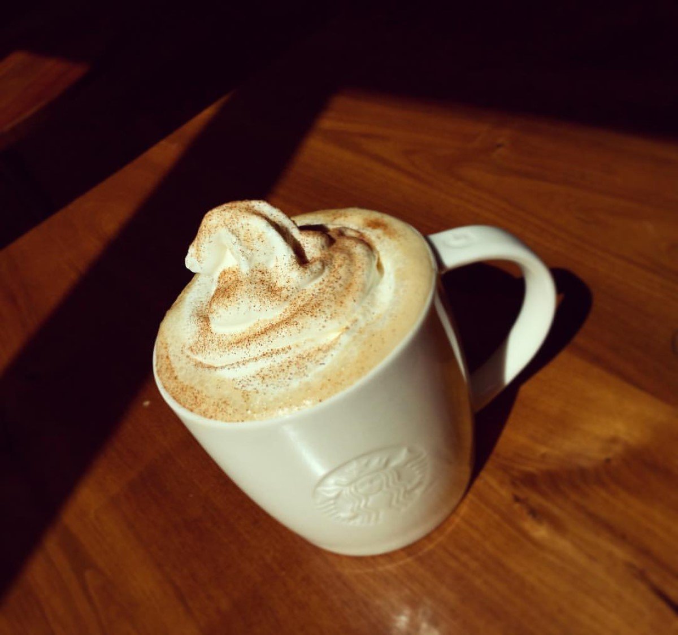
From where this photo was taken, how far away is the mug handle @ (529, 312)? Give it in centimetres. 37.8
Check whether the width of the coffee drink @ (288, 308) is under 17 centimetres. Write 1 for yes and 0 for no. 1
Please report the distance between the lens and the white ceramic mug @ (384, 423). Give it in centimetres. 33.0
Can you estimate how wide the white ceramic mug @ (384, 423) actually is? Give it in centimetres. 10.1
